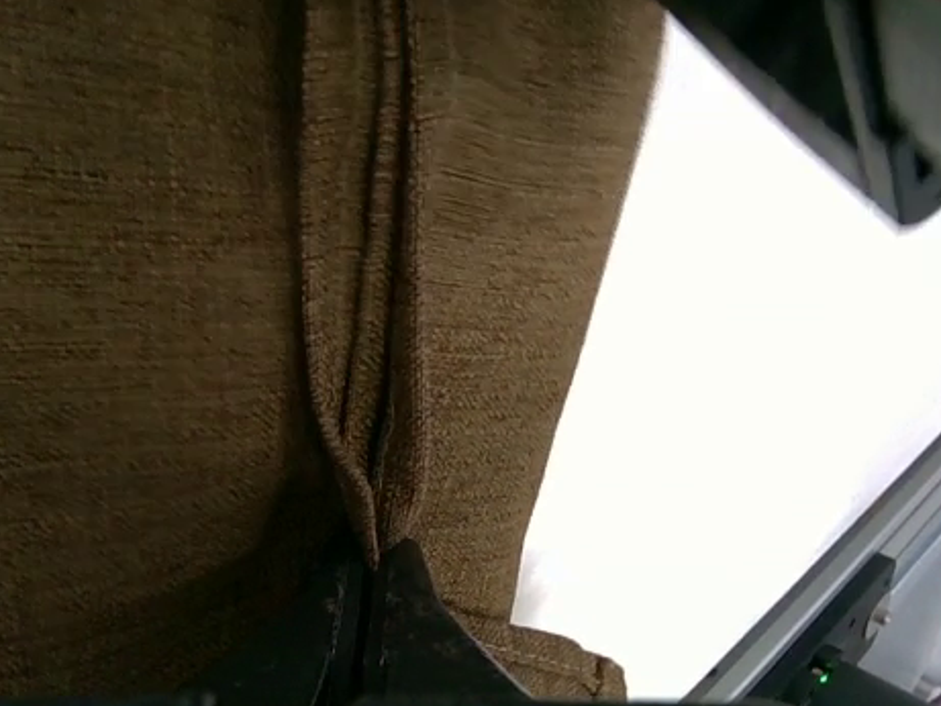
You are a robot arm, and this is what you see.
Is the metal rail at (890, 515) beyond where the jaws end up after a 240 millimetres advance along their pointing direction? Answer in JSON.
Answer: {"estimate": false}
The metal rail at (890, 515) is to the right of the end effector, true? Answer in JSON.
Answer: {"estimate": true}
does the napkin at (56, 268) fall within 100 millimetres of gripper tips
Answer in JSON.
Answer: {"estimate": true}
